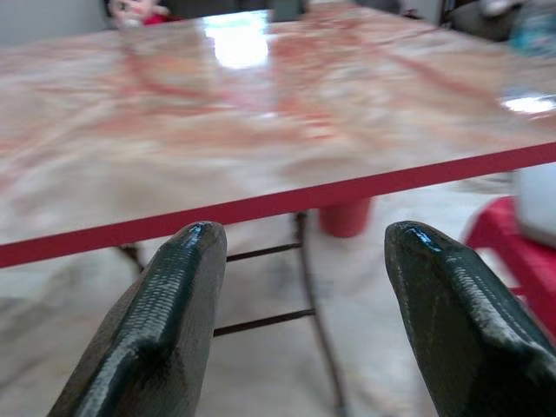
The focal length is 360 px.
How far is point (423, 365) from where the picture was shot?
0.255 ft

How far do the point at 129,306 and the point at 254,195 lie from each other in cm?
16.6

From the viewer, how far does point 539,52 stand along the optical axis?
425 mm

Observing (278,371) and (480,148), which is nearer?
(480,148)

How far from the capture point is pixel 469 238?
912 mm

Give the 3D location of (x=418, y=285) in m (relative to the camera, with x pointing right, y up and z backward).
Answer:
(0.031, -0.017, -0.080)

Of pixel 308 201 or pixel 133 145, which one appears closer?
pixel 308 201

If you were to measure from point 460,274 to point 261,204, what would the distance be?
16.9 centimetres

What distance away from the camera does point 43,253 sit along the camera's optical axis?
0.708 ft

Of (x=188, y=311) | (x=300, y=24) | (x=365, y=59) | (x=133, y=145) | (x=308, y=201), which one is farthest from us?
(x=300, y=24)

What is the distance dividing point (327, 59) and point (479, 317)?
0.465 m

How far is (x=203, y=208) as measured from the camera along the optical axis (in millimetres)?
220

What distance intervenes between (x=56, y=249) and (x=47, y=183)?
0.207ft

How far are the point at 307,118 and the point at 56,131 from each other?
0.770 feet

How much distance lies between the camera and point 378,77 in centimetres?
39.3

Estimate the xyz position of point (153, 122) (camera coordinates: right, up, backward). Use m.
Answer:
(-0.117, 0.080, -0.328)

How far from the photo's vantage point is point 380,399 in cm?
81.2

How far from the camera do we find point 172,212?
217mm

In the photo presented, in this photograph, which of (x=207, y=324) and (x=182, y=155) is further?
(x=182, y=155)

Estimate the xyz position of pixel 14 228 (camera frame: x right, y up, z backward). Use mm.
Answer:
(-161, -12, -214)

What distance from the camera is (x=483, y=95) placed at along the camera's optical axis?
33.1 centimetres

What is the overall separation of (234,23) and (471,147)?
729 mm

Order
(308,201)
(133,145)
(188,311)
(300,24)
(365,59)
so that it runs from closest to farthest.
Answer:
(188,311)
(308,201)
(133,145)
(365,59)
(300,24)
